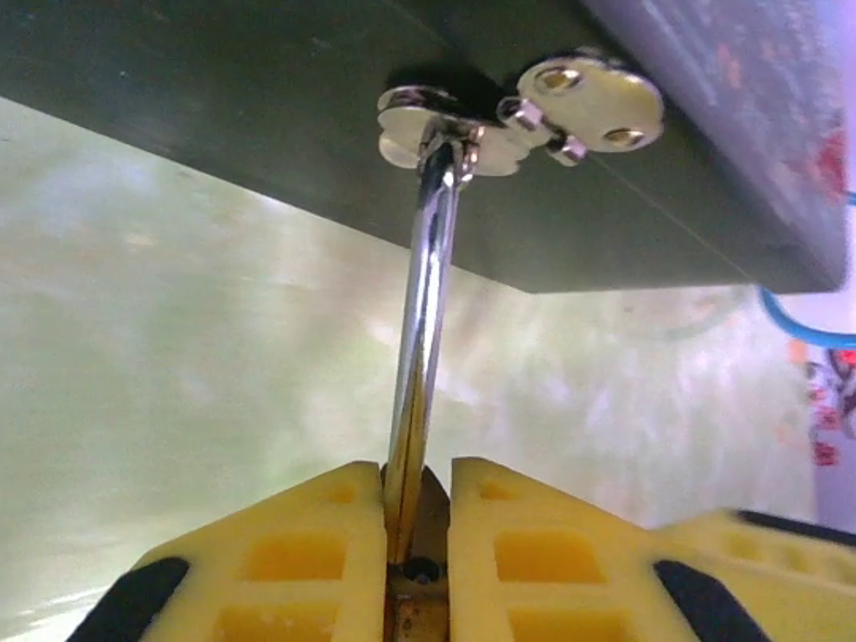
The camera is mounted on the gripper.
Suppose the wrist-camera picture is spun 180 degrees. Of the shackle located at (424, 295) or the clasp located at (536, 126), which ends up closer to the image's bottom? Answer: the clasp
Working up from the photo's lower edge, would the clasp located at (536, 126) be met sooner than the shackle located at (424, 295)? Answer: no
